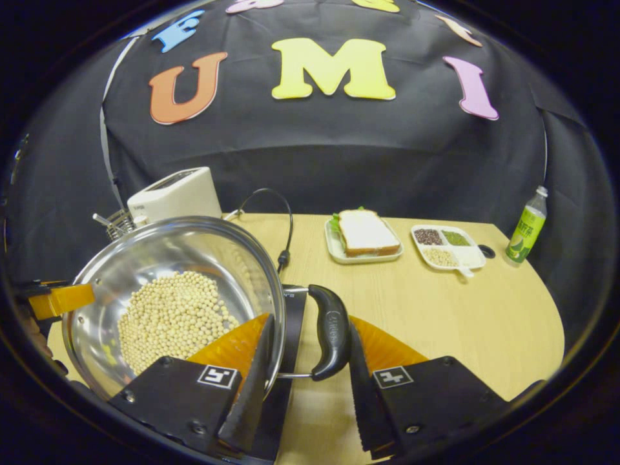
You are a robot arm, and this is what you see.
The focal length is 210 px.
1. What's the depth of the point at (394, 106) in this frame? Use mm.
about 466 millimeters
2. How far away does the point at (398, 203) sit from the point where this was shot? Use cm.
about 62.2 centimeters
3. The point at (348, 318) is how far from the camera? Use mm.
about 121 millimeters
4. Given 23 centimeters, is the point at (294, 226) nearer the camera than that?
nope
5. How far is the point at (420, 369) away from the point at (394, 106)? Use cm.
about 66.5 centimeters
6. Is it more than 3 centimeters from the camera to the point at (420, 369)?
yep
